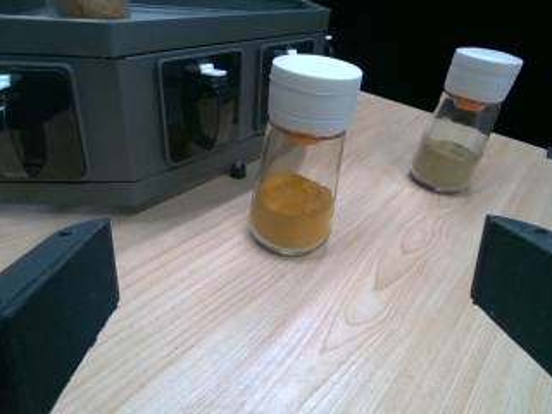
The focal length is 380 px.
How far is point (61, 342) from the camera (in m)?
0.071
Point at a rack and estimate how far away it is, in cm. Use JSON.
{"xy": [102, 95], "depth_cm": 26.1}
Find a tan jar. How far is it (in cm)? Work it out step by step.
Location: (468, 121)
Edge pixels: (437, 107), (491, 131)
Apparent size = sqrt((491 - 437)^2 + (131 - 107)^2) = 59 px
Real size: about 5.7 cm
Distance = focal length * real size / apparent size = 380 * 5.7 / 59 = 36.7 cm
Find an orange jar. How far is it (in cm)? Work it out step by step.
Location: (306, 156)
Edge pixels: (286, 253), (319, 56)
Apparent size = sqrt((319 - 286)^2 + (253 - 56)^2) = 200 px
Real size: about 14.7 cm
Distance = focal length * real size / apparent size = 380 * 14.7 / 200 = 27.9 cm
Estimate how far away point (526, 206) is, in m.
0.407
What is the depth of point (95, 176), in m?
0.295
